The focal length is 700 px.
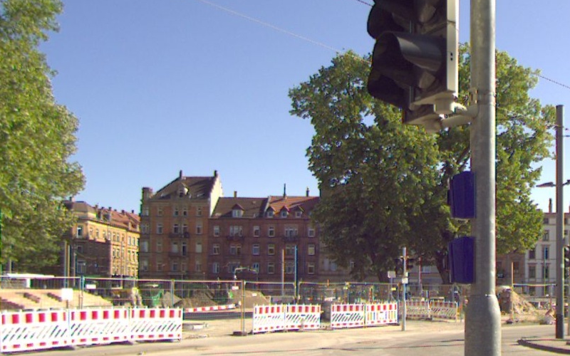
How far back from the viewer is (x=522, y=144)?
58659mm

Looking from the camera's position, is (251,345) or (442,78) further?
(251,345)

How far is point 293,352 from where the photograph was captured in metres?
16.8

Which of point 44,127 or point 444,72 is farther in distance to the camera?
point 44,127

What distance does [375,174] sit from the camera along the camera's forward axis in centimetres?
4941

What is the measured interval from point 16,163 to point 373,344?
20268 mm

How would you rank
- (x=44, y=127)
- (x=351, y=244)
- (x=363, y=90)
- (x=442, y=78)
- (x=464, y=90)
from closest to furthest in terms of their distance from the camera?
1. (x=442, y=78)
2. (x=464, y=90)
3. (x=363, y=90)
4. (x=44, y=127)
5. (x=351, y=244)

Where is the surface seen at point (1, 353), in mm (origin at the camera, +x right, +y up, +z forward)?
(-6628, -4013, 17235)

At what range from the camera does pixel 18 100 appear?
30048 millimetres

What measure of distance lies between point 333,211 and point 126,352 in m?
36.3

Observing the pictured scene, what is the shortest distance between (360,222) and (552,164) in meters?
29.4

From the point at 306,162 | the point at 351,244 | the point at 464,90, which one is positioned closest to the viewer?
the point at 464,90

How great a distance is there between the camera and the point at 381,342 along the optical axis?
19.3 meters

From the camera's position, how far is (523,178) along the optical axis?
2012 inches

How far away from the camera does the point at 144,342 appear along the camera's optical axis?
65.0 ft

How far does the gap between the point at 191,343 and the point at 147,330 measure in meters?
2.32

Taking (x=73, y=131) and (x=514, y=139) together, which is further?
(x=514, y=139)

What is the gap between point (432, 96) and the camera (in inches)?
114

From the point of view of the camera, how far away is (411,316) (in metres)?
34.7

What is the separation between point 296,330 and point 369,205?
2639cm

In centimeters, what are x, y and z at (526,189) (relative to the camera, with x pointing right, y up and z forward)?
(1929, -74, 5468)

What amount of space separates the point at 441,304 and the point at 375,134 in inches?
577

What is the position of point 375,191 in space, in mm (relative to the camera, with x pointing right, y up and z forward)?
(6365, -911, 49312)
